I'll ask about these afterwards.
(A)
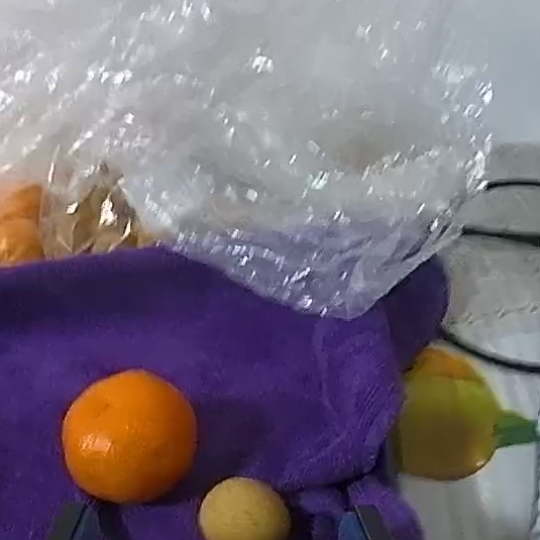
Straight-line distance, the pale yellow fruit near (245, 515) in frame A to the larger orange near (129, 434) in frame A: 42 mm.
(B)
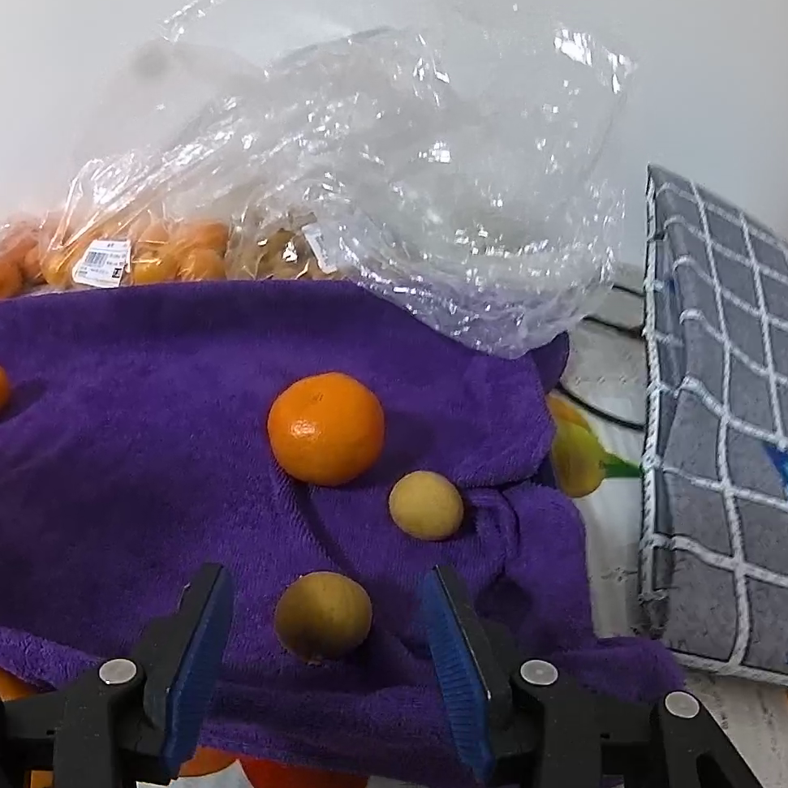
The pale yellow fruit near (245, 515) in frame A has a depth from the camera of 166 mm.
